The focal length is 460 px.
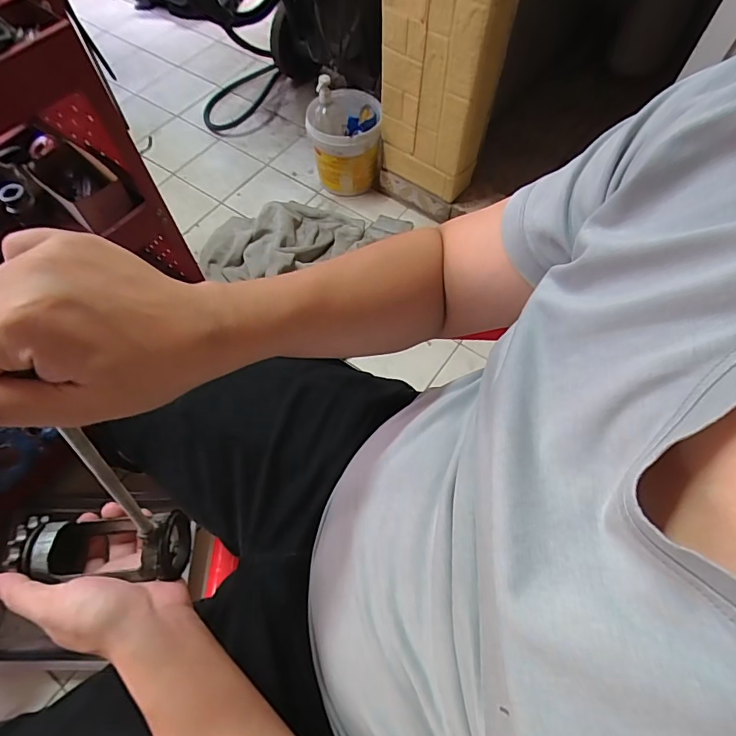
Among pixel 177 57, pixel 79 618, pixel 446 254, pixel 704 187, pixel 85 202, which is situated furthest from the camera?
pixel 177 57

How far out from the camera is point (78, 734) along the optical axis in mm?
343

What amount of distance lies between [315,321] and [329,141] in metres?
0.946

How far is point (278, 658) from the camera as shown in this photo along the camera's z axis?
0.346 m

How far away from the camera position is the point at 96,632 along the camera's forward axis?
27.1 cm

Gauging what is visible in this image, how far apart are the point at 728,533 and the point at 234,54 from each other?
1.675 m

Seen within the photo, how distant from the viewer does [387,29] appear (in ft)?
2.965

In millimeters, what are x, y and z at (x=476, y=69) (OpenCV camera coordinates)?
(206, -566, 869)

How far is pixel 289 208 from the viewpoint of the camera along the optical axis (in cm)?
116.1

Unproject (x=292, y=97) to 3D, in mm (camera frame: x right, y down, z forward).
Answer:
(-226, -803, 1355)

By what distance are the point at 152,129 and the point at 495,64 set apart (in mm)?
960

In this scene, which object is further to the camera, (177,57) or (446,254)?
(177,57)

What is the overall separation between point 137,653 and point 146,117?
1.437 m

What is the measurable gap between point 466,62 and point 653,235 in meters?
0.850

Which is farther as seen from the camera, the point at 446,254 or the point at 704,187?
the point at 446,254

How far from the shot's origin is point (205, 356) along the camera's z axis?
22.8cm

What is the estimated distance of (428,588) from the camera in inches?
9.92

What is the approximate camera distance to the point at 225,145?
129.0 centimetres

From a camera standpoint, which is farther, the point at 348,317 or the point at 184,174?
the point at 184,174

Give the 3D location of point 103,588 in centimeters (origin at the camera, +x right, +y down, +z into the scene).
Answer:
(-16.8, 14.0, 28.8)

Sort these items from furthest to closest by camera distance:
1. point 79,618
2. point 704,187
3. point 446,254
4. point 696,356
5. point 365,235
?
point 365,235 > point 446,254 > point 79,618 > point 704,187 > point 696,356

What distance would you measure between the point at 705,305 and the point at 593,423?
0.192ft

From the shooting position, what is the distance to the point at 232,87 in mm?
1347
